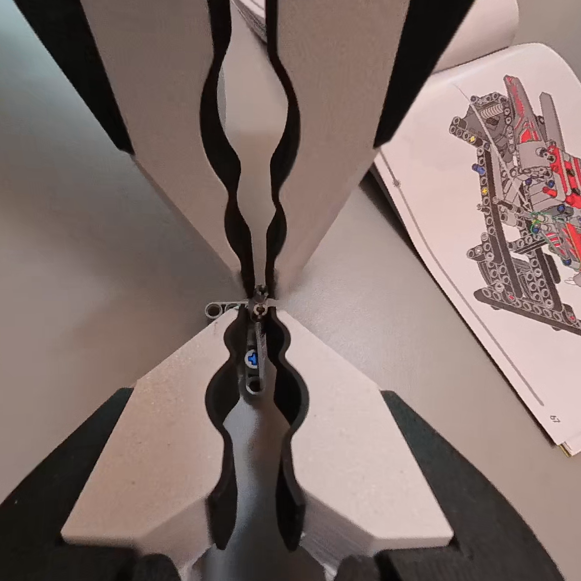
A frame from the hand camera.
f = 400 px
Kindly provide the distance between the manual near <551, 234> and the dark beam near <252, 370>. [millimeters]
They're about 155 mm apart.

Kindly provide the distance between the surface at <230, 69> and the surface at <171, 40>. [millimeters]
They're about 173 mm apart.

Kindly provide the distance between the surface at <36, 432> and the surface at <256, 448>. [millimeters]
They're about 85 mm apart.

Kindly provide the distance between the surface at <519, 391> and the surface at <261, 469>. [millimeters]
They're about 108 mm apart.

